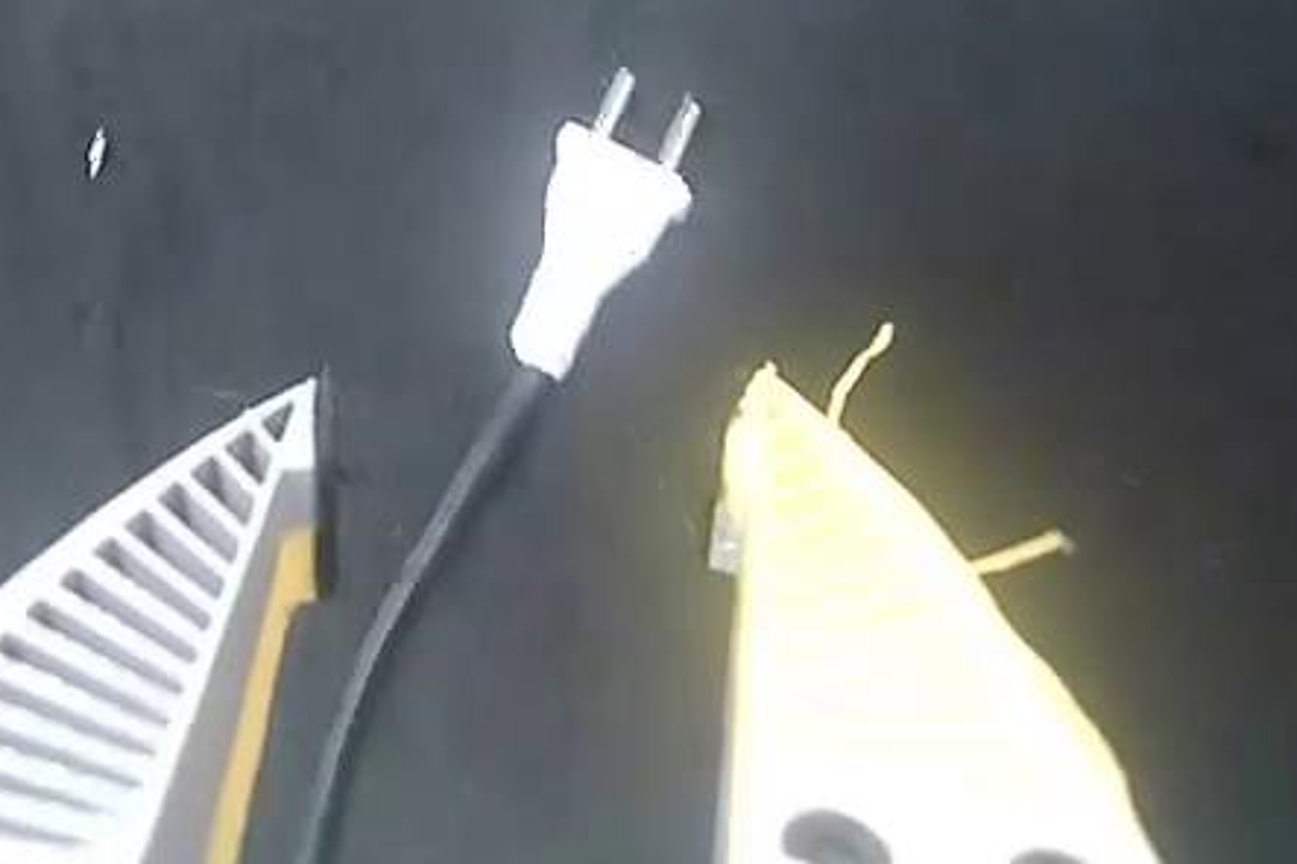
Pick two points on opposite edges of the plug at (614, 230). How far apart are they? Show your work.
Actual size ~ 2.0 cm
Edges: (545, 213), (655, 240)
Size in the image = sqrt((655 - 545)**2 + (240 - 213)**2) = 113 px
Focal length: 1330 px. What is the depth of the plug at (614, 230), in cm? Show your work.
Depth = focal length * actual size / size in the image = 1330 * 2.0 / 113 = 23.5 cm
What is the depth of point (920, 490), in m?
0.222
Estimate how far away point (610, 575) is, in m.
0.225
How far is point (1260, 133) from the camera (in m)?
0.225
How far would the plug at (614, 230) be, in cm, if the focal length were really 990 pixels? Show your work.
Depth = focal length * actual size / size in the image = 990 * 2.0 / 113 = 17.5 cm
